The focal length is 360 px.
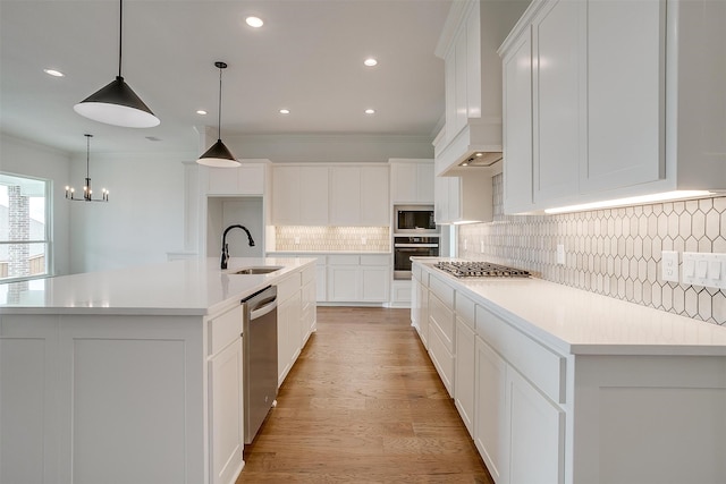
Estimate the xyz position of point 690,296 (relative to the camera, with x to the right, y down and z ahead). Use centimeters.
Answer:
(120, 20, 131)

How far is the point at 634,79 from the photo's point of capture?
1.13m

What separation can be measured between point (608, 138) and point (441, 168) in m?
2.02

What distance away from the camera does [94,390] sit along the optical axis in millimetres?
1458

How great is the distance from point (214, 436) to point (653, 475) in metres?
1.54

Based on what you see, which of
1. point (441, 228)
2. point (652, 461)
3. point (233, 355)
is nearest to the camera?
point (652, 461)

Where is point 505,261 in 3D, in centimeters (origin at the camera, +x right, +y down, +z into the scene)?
(125, 17, 314)

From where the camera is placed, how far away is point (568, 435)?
1036mm

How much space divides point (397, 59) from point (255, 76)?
1625mm

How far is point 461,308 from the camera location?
2.22 metres

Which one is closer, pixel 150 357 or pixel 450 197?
pixel 150 357

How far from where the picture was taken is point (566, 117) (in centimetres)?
153

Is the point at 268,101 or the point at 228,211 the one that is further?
the point at 228,211

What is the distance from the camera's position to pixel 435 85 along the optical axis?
431cm

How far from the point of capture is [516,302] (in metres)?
1.59

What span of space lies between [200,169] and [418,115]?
3732 mm

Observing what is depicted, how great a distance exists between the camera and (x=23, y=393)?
1477 millimetres

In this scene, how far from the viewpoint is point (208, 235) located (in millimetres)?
6137

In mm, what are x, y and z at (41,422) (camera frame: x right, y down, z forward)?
(-1324, 743, 1471)

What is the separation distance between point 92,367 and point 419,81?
13.3 feet

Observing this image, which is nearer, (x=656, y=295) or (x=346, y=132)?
(x=656, y=295)

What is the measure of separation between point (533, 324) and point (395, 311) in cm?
463

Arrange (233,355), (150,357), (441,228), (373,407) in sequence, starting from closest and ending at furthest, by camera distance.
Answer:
1. (150,357)
2. (233,355)
3. (373,407)
4. (441,228)
